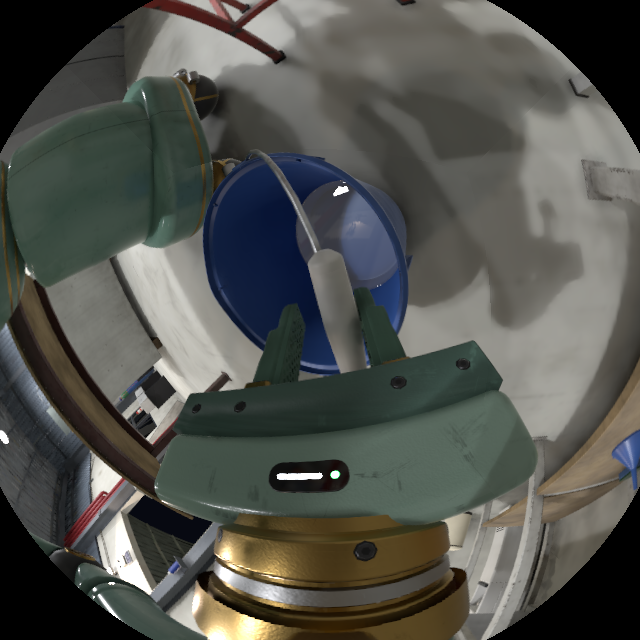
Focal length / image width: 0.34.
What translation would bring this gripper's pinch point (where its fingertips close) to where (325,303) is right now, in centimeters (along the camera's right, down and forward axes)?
(-0.3, 0.0, -4.2)

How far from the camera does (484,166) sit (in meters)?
0.23

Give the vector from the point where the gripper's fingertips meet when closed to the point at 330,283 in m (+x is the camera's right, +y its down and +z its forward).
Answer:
(-0.001, -0.009, -0.049)

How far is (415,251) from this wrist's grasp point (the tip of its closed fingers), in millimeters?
319

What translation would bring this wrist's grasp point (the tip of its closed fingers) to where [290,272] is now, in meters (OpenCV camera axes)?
(-0.064, -0.085, 0.266)

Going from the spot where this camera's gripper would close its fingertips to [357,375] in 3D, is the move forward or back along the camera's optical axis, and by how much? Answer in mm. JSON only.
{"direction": "back", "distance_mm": 89}

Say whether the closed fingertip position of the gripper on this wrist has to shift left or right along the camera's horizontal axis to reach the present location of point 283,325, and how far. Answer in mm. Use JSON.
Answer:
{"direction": "left", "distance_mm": 27}

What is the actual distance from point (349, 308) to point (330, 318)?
1.1 centimetres

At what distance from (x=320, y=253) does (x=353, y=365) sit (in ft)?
0.23

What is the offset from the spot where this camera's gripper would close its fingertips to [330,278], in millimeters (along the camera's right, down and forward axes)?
(-1, -11, -50)

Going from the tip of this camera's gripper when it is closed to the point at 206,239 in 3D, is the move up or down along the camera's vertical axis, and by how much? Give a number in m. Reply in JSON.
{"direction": "up", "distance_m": 0.105}

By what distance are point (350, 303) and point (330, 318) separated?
0.043ft

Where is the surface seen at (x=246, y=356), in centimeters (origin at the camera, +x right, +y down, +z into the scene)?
(-35.1, 17.4, 98.8)

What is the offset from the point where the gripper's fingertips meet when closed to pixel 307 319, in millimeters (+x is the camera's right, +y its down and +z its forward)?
(-28, 8, 230)

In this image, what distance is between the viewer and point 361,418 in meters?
0.05

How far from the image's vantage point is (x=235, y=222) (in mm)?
281

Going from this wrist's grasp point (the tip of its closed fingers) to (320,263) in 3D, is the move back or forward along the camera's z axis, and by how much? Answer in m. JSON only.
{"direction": "back", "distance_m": 0.053}

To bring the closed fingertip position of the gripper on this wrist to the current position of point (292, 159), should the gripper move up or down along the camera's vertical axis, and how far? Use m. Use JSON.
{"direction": "up", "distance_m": 0.135}

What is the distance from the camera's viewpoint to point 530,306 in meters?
0.30

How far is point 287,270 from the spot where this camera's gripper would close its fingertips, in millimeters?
285
